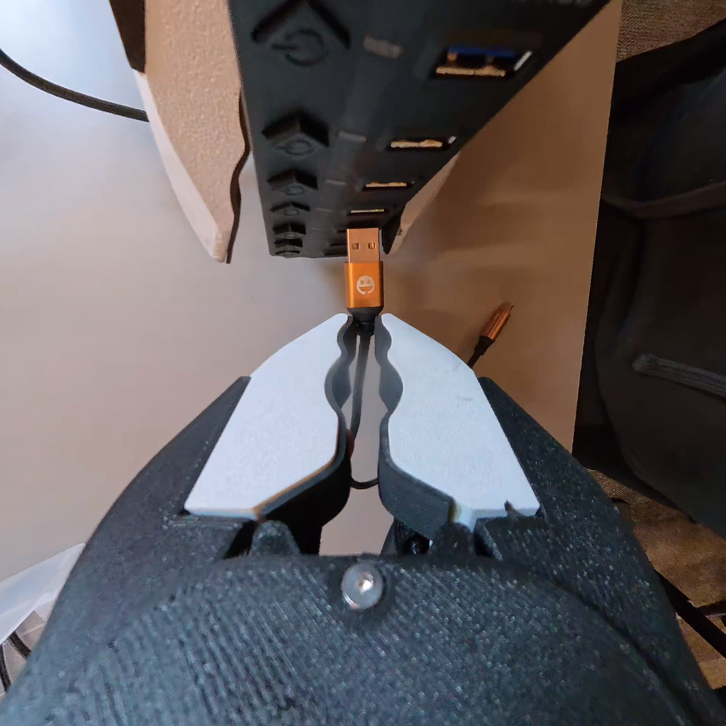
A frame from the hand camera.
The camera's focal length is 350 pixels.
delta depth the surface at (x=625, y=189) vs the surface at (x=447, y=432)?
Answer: About 14.6 cm
